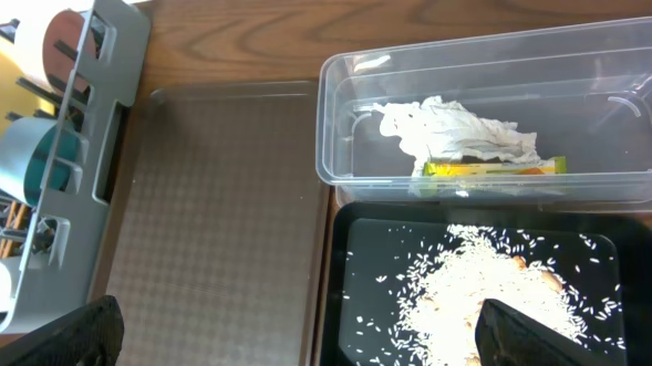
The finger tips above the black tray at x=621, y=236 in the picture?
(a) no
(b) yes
(a)
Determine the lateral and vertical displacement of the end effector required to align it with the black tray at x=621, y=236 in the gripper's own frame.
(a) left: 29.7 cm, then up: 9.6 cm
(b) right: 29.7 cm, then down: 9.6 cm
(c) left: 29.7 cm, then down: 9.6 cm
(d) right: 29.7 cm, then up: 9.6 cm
(b)
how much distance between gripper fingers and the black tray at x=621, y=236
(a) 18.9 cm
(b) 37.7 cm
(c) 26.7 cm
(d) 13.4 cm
(b)
